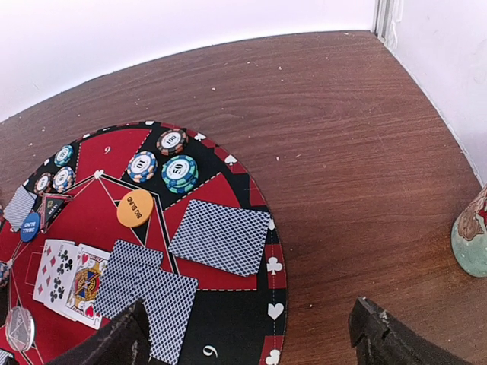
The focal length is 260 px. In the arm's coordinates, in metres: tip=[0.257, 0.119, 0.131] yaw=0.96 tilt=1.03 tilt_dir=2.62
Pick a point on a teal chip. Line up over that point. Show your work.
Teal chip: at (179, 172)
Going straight down, the gripper lands at: (275, 327)
Gap right in the image ≈ -0.094 m
Gap up in the image ≈ 0.160 m
Image right, in the arm's axes = (cos(yaw), sin(yaw)) = (cos(0.96), sin(0.96)) = (0.574, 0.819)
Image up, in the arm's axes = (-sin(yaw), cos(yaw)) = (-0.819, 0.574)
Move = gap right * image right + gap up * image up = -0.094 * (0.574, 0.819) + 0.160 * (-0.819, 0.574) = (-0.185, 0.015) m
Target = tip + move = (0.257, 0.119) + (-0.185, 0.015) = (0.072, 0.134) m
Distance to move = sqrt((-0.185)^2 + 0.015^2) = 0.186 m
Lined up before the move (within 0.02 m)? 0.186 >= 0.02, so no
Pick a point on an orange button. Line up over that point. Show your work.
Orange button: at (135, 207)
Going straight down, the gripper lands at: (275, 327)
Gap right in the image ≈ -0.149 m
Gap up in the image ≈ 0.124 m
Image right, in the arm's axes = (cos(yaw), sin(yaw)) = (cos(0.96), sin(0.96)) = (0.574, 0.819)
Image up, in the arm's axes = (-sin(yaw), cos(yaw)) = (-0.819, 0.574)
Move = gap right * image right + gap up * image up = -0.149 * (0.574, 0.819) + 0.124 * (-0.819, 0.574) = (-0.187, -0.051) m
Target = tip + move = (0.257, 0.119) + (-0.187, -0.051) = (0.070, 0.068) m
Distance to move = sqrt((-0.187)^2 + (-0.051)^2) = 0.194 m
Lined up before the move (within 0.02 m)? 0.194 >= 0.02, so no
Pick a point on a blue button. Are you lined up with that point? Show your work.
Blue button: at (30, 226)
Going straight down, the gripper lands at: (275, 327)
Gap right in the image ≈ -0.345 m
Gap up in the image ≈ 0.102 m
Image right, in the arm's axes = (cos(yaw), sin(yaw)) = (cos(0.96), sin(0.96)) = (0.574, 0.819)
Image up, in the arm's axes = (-sin(yaw), cos(yaw)) = (-0.819, 0.574)
Move = gap right * image right + gap up * image up = -0.345 * (0.574, 0.819) + 0.102 * (-0.819, 0.574) = (-0.282, -0.224) m
Target = tip + move = (0.257, 0.119) + (-0.282, -0.224) = (-0.025, -0.105) m
Distance to move = sqrt((-0.282)^2 + (-0.224)^2) = 0.360 m
Lined up (within 0.02 m)? 0.360 >= 0.02, so no
